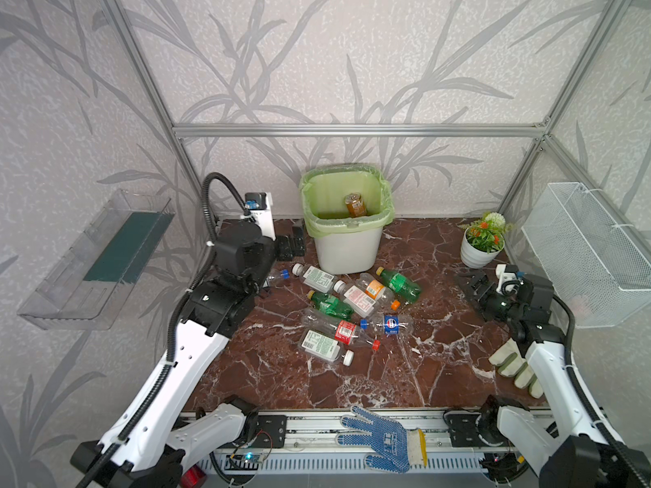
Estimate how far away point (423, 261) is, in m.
1.106
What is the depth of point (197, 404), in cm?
79.8
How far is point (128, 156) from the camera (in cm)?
80.1
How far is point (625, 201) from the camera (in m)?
0.731
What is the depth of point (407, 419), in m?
0.783
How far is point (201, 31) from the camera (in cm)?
77.9
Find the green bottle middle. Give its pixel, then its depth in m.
(330, 305), 0.939 m
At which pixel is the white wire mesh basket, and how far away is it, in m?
(595, 281), 0.791 m
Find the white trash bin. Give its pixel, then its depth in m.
(346, 253), 1.011 m
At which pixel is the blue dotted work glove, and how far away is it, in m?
(395, 447), 0.725 m
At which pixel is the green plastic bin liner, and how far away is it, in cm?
(324, 192), 102.4 cm
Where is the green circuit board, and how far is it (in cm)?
(245, 460), 71.5 cm
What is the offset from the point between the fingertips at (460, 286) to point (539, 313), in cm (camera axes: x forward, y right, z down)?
-20.0, 8.5, 2.8
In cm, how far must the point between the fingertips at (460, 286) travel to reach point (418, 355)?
24.1
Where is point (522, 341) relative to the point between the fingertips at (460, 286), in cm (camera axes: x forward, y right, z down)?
-23.0, 3.4, 7.5
